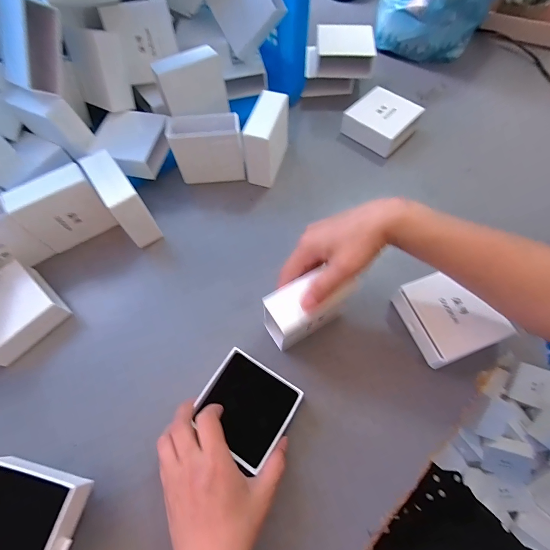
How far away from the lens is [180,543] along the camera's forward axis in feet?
0.82

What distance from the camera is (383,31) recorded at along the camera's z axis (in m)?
0.60

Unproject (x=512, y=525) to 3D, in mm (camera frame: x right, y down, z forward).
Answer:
(548, 577, 726)

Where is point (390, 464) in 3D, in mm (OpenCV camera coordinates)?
(119, 195, 324)

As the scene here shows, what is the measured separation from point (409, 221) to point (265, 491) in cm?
26.9

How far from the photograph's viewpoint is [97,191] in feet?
1.21

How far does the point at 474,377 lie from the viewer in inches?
14.06

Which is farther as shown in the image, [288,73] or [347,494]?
[288,73]

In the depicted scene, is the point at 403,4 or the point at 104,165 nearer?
the point at 104,165

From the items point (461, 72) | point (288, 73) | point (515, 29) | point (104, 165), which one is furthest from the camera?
point (461, 72)

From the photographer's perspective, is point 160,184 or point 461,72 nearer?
point 160,184

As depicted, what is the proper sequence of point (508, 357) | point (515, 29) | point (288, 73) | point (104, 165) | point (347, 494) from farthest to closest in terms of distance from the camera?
point (508, 357), point (515, 29), point (288, 73), point (104, 165), point (347, 494)

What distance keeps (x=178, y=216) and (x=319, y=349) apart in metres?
0.27

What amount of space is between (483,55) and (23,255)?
90.1 centimetres

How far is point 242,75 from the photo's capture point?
1.690ft

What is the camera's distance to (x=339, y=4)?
723 millimetres

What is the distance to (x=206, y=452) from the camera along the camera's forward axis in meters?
0.27

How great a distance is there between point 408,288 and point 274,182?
9.70 inches

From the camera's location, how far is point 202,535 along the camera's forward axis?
245 millimetres

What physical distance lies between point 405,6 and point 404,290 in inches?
20.78

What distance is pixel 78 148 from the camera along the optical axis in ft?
1.45

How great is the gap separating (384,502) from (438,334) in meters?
0.17

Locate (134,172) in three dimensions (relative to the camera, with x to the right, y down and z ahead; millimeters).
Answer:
(-193, -142, 434)
